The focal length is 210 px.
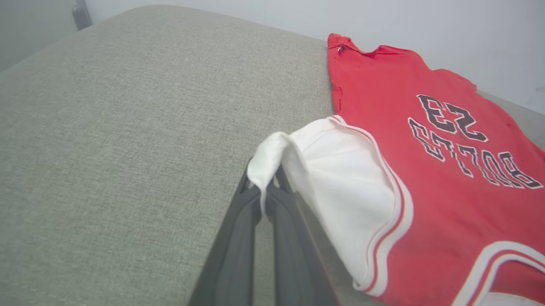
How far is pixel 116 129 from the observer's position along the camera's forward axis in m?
0.179

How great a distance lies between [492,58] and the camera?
55.5 cm

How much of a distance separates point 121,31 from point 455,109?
50.7 centimetres

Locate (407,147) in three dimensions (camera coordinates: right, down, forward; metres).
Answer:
(0.145, 0.001, 0.218)

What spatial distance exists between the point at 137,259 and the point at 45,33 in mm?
774

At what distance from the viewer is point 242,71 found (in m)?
0.266

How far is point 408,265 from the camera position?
0.135 metres

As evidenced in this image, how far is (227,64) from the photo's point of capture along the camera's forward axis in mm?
270

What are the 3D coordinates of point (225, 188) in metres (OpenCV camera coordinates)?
(-0.036, 0.033, 0.167)

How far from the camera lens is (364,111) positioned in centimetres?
25.1

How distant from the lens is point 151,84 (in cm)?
22.2

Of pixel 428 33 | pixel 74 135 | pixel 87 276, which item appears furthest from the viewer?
pixel 428 33

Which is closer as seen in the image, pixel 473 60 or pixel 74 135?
pixel 74 135

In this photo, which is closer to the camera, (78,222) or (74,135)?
(78,222)

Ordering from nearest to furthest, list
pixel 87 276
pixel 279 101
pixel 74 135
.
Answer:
1. pixel 87 276
2. pixel 74 135
3. pixel 279 101

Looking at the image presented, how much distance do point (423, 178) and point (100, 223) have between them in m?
0.258

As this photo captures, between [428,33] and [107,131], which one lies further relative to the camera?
[428,33]

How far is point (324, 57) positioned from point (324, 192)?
0.281m

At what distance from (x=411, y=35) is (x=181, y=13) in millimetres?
579

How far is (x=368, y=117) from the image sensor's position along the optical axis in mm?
244

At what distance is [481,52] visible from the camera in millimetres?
549

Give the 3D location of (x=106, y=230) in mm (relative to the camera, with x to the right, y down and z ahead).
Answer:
(-109, 56, 135)

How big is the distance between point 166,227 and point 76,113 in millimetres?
139
